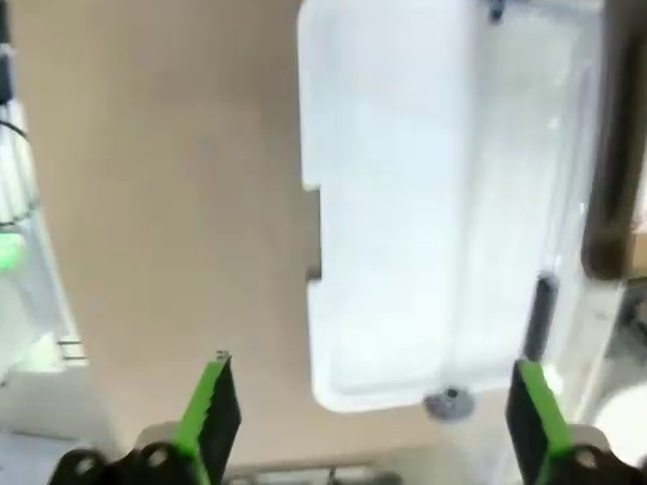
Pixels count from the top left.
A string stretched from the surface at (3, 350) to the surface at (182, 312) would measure 0.29 meters.
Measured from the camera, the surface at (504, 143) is 0.45 meters away.
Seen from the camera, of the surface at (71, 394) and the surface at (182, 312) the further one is the surface at (71, 394).
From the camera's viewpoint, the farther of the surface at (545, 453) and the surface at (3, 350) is the surface at (3, 350).
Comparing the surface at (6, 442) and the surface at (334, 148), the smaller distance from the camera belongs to the surface at (334, 148).
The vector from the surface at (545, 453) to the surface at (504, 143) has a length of 0.39 meters.
